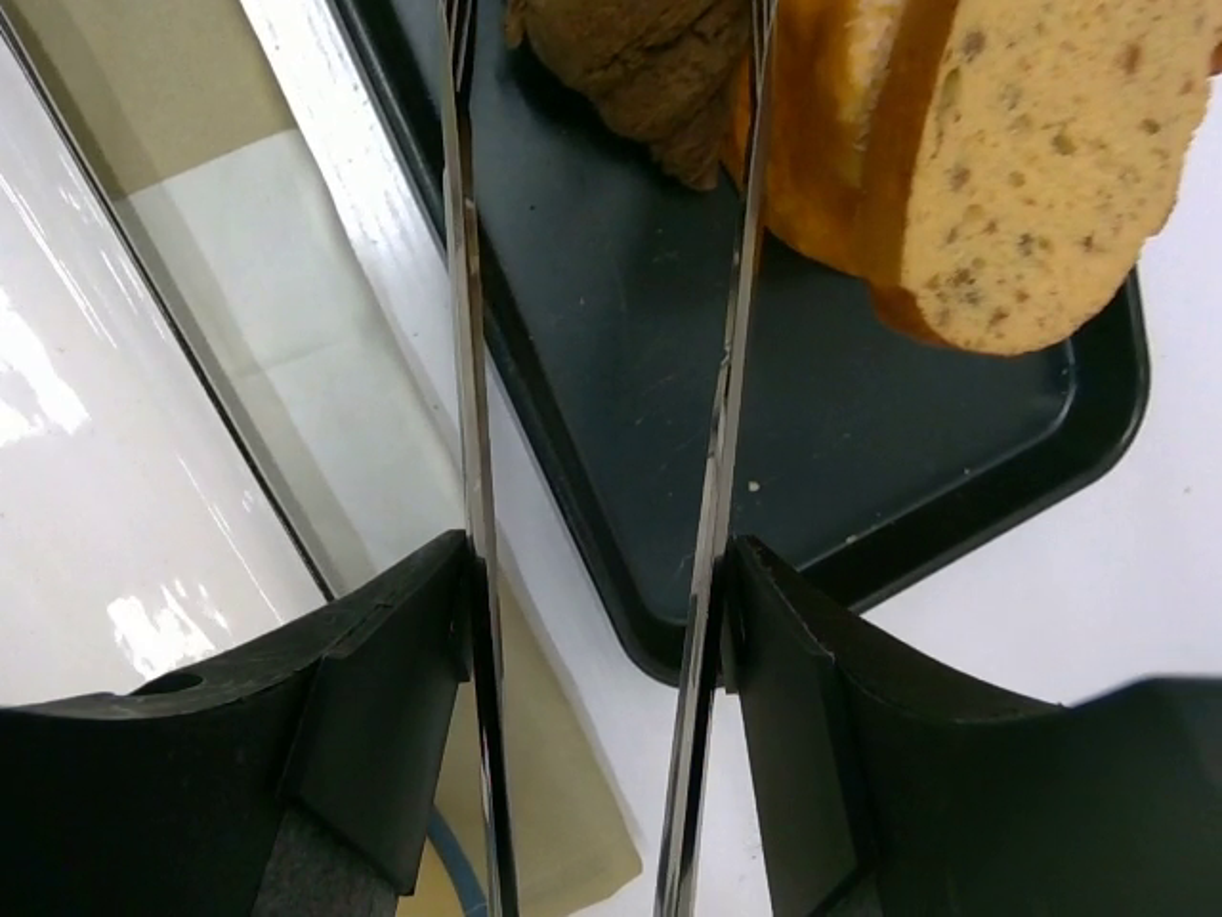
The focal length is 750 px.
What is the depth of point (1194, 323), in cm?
33.3
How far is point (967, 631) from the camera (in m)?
0.332
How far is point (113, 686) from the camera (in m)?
0.215
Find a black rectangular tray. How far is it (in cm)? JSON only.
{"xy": [892, 453], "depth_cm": 30.0}
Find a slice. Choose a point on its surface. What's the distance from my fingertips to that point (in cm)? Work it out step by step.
Where the fingertips would meet: pixel (598, 549), depth ≈ 14.9 cm
Slice: pixel (1033, 125), depth ≈ 16.1 cm
Forward = object depth − fingertip depth = 16.1 − 14.9 = 1.2 cm
Right of the fingertips ≈ 9.4 cm
Down from the fingertips ≈ -9.0 cm
Straight-line distance = √(forward² + right² + down²) = √(1.2² + 9.4² + (-9.0)²) = 13.1 cm
